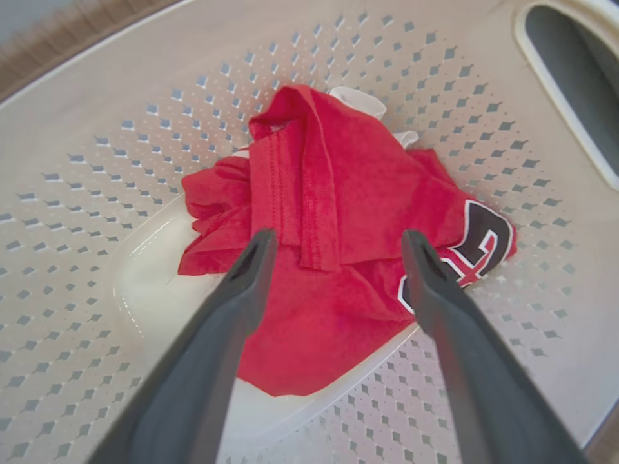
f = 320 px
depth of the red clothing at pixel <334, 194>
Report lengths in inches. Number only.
6.5
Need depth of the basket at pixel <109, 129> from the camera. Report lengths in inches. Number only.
5.2
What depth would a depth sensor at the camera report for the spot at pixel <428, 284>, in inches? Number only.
3.1
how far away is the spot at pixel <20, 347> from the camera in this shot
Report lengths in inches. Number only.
5.8
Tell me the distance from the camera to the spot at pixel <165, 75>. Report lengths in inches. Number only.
5.0
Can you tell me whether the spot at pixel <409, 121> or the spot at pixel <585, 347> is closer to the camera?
spot at pixel <585, 347>
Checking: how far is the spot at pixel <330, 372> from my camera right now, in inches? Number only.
7.4
